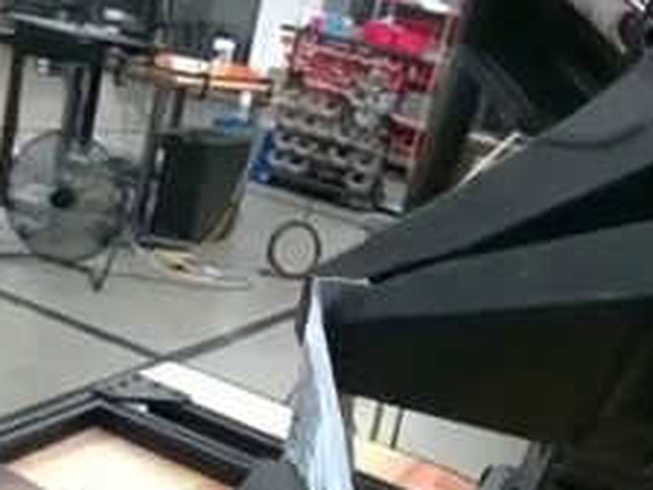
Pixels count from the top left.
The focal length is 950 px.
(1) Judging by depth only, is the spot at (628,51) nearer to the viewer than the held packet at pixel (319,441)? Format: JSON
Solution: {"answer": false}
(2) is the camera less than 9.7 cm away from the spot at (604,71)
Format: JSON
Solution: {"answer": false}
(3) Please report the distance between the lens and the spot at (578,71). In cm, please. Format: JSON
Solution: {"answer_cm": 19.7}
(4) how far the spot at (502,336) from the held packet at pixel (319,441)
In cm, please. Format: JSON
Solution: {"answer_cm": 2.4}
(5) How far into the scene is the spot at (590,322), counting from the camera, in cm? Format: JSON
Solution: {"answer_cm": 10.7}
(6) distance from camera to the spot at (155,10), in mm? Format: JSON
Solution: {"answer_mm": 4492}
